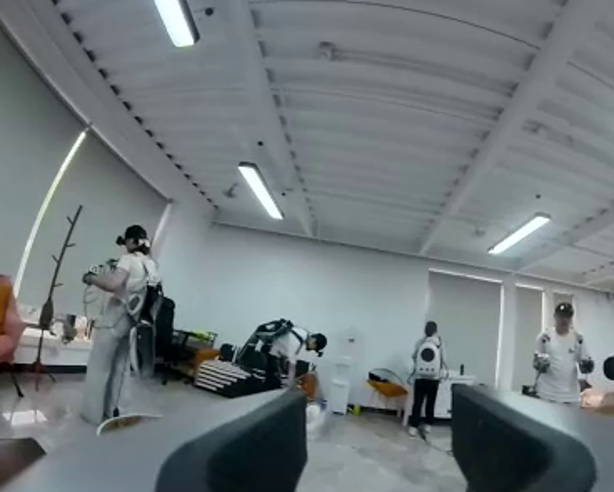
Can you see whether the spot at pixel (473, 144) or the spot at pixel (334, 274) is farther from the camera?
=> the spot at pixel (334, 274)
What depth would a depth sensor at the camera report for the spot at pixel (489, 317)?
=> 11.3ft
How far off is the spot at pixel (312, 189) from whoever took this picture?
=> 10.7ft
